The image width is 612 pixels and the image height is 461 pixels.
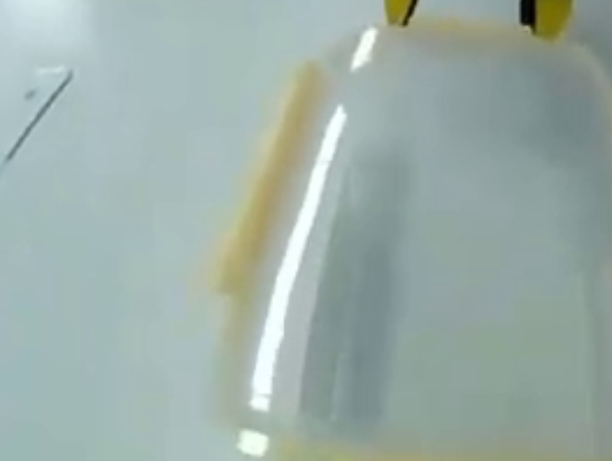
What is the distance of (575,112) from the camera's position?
27.6cm

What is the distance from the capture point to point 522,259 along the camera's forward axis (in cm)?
21.8

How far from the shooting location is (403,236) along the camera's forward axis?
9.37 inches

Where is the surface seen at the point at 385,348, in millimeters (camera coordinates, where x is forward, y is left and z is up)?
(204, -33, -50)

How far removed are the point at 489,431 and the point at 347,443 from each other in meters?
0.057

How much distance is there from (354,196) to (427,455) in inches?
5.43

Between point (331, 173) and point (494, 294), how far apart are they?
11.3cm

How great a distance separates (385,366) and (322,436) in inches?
1.57

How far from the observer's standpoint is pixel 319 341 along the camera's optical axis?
21.2cm

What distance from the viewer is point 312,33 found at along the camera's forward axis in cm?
37.6

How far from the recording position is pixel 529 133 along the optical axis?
27.0 centimetres

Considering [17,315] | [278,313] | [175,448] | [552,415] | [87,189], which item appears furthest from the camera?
[87,189]

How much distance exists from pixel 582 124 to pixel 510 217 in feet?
0.324

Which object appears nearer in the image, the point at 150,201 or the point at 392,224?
the point at 392,224

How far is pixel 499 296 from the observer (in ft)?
0.683

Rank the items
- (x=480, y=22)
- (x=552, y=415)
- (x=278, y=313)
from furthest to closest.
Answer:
(x=480, y=22) → (x=278, y=313) → (x=552, y=415)

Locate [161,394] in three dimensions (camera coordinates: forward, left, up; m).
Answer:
(0.210, 0.069, -0.072)

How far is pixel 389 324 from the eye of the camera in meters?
0.211

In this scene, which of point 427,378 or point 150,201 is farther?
point 150,201

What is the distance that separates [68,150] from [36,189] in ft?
0.128

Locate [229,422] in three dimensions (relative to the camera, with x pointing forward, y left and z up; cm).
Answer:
(19.7, 3.6, -8.0)

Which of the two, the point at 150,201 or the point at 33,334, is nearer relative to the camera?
the point at 33,334

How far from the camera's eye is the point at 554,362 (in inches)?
7.24
